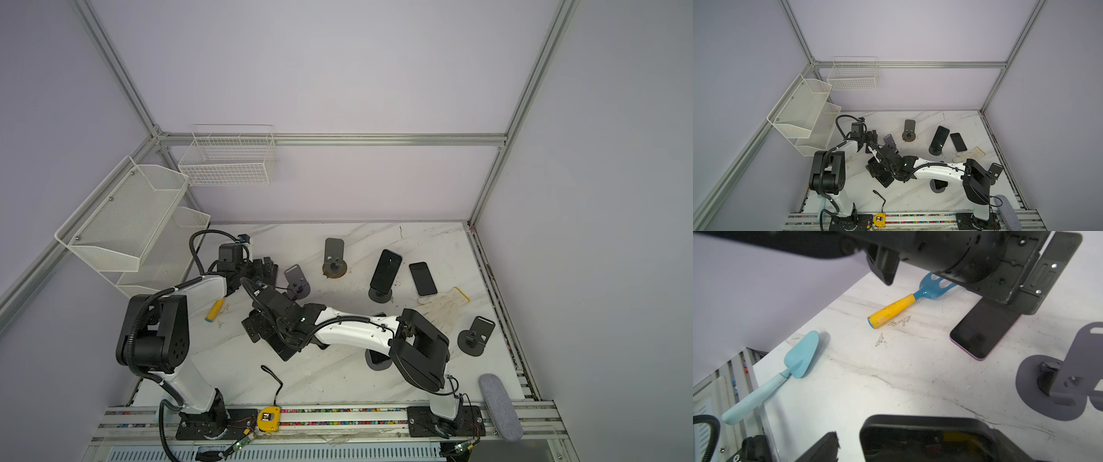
Along the viewing direction, how far away is the black slab phone seen at (927,460)?
[A] 5.7 inches [B] 3.3 inches
B
Relative to my gripper, is the bent sheet-metal phone stand seen at (1091,368) on the left or the right?
[A] left [B] right
B
Measure the sideways offset of the plastic trowel seen at (787,372) from the jaws.
[A] left: 9.5 inches [B] right: 9.5 inches
A
